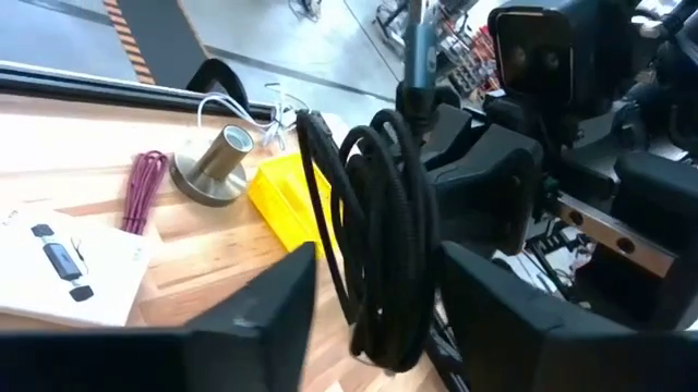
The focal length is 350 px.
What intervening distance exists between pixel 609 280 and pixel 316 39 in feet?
13.49

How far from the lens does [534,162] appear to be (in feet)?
0.49

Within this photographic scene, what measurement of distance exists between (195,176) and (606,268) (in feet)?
1.35

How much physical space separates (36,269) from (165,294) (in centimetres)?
10.7

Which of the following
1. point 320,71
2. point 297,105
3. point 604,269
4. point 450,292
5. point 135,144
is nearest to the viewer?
point 450,292

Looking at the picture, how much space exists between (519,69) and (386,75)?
5130mm

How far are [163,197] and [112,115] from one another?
117 millimetres

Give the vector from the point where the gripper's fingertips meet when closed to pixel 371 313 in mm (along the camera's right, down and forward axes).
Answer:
(-4, 17, 1)

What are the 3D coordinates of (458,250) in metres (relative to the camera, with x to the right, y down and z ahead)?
(0.029, 0.014, 0.097)

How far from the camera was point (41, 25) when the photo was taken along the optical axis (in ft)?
4.88

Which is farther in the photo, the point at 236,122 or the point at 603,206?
the point at 236,122

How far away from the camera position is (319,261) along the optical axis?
52.6cm

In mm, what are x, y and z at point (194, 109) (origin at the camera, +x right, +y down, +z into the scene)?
(-227, -130, 508)

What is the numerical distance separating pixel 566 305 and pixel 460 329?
28 mm

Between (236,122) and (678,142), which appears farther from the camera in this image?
(236,122)

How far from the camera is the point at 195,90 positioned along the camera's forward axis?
56.8cm

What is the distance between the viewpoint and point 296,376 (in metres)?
0.08

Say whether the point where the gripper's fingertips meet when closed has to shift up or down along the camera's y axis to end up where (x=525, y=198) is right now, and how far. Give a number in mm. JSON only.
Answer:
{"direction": "up", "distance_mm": 19}

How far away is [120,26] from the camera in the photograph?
71.60 inches

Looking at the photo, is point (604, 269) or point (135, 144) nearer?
point (604, 269)

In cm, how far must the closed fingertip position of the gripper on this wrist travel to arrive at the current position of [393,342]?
2.5

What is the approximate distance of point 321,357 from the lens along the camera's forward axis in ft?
1.44

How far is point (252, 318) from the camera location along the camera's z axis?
61mm

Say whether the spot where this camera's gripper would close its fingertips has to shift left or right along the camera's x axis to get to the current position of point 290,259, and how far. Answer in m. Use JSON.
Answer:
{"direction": "left", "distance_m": 0.026}

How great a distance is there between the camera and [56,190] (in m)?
0.33

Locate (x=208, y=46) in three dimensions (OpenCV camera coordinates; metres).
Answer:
(-0.935, -1.006, 2.302)

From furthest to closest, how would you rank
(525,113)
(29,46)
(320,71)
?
1. (320,71)
2. (29,46)
3. (525,113)
